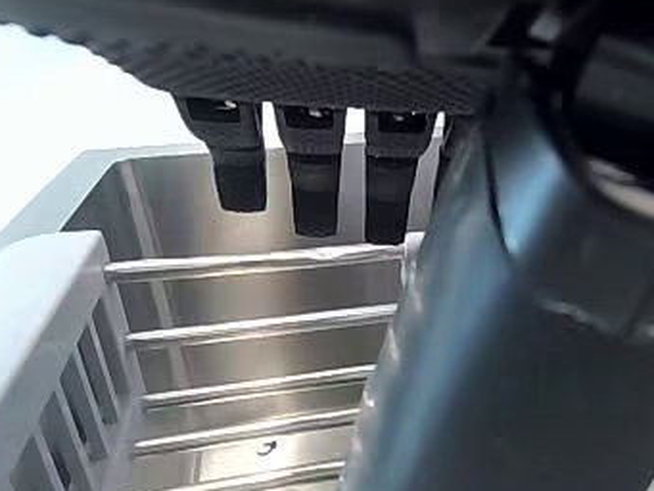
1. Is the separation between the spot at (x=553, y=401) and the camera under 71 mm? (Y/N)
Y.
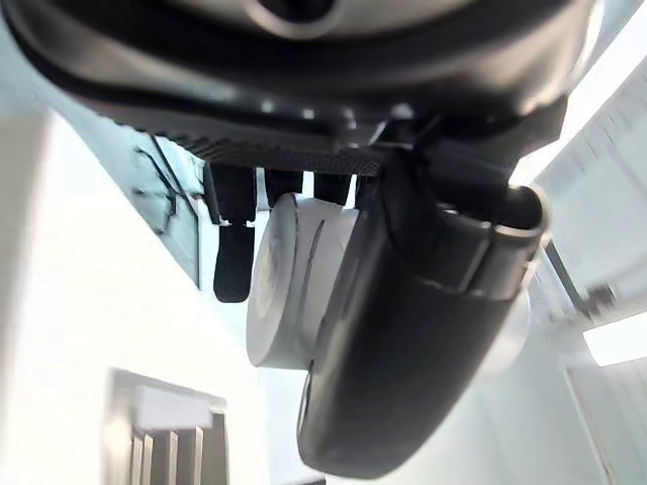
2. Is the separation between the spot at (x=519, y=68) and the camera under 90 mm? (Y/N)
Y.
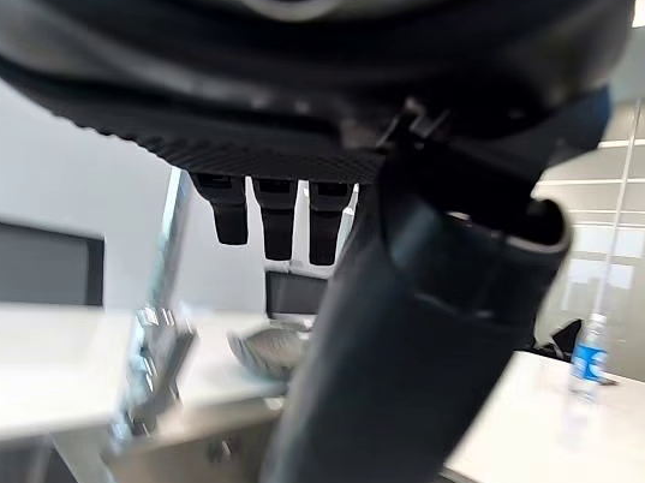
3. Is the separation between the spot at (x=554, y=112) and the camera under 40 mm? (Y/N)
N.
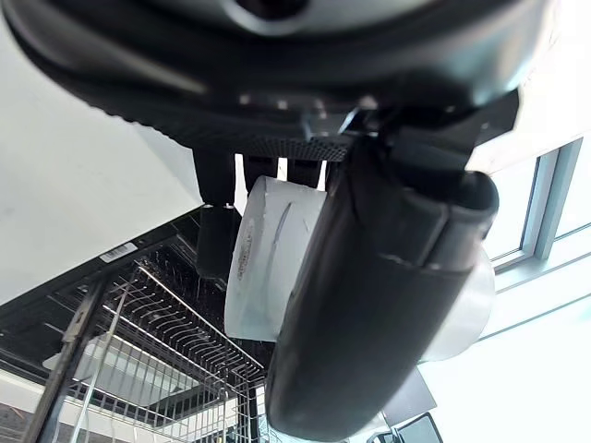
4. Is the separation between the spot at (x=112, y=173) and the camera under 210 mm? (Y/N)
N.
